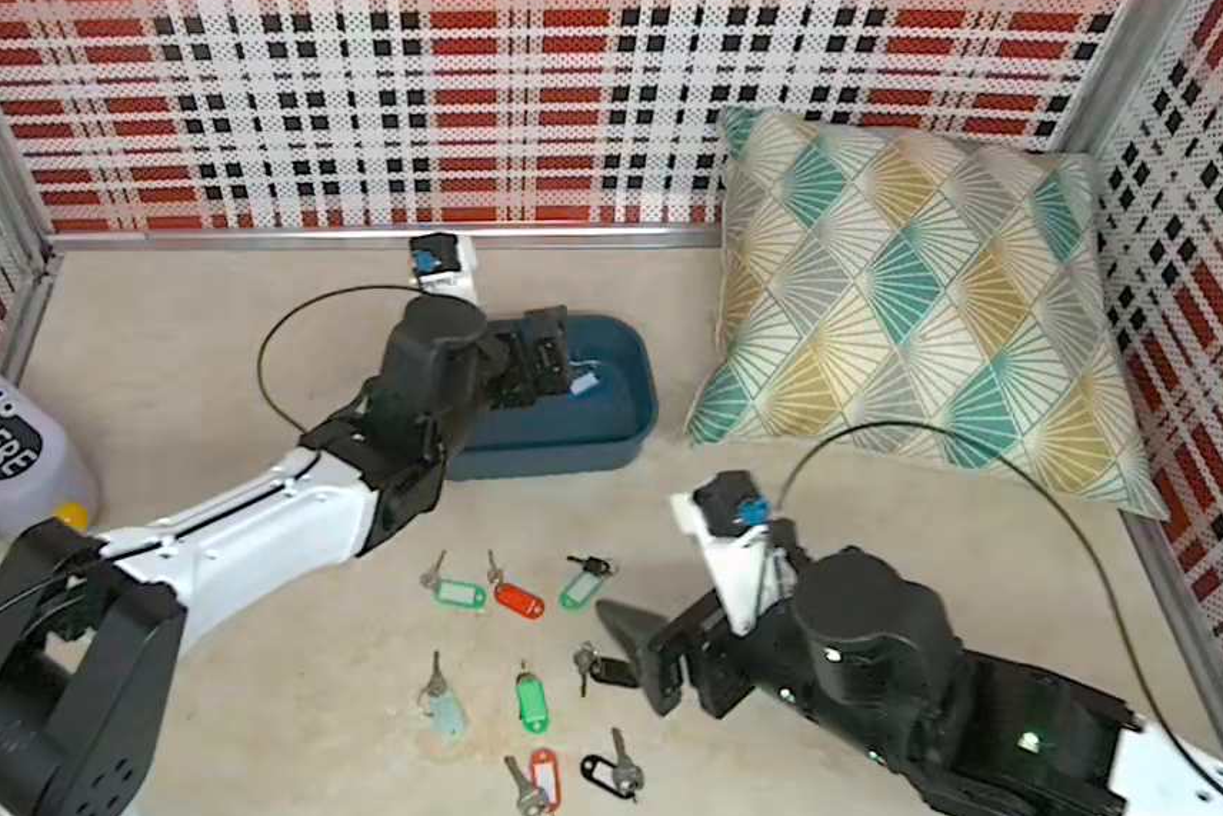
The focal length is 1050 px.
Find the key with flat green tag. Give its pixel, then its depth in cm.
(463, 596), 94.9 cm
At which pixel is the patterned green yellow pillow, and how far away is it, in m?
(852, 300), 0.968 m
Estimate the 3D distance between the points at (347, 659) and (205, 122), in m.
0.616
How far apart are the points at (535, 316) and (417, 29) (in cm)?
42.8
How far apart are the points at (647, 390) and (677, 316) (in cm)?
20.5
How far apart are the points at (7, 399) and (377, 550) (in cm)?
47.3
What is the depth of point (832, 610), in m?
0.533
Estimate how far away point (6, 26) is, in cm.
106.4
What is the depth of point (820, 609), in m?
0.536
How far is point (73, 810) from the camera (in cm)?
46.1
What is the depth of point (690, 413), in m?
0.997
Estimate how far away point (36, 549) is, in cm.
49.6
